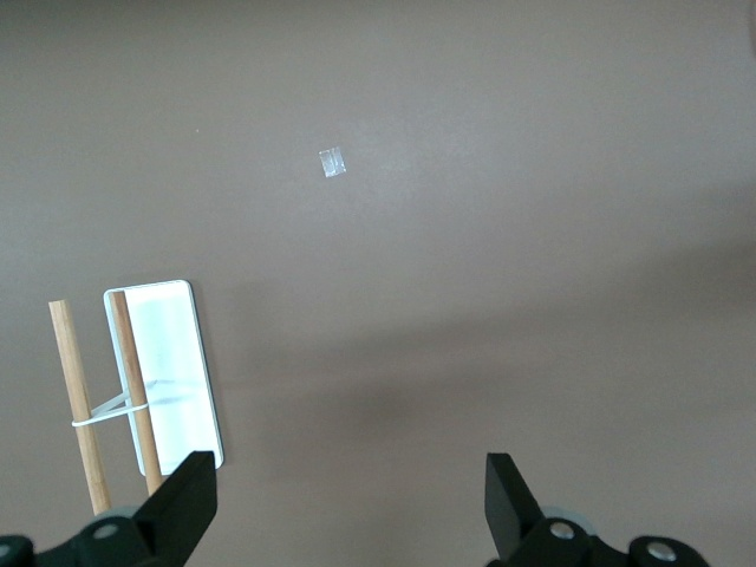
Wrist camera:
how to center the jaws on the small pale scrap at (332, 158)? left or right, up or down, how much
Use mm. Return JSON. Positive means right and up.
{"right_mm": -47, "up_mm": 180}

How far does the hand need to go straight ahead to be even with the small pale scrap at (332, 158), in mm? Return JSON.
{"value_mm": 384}

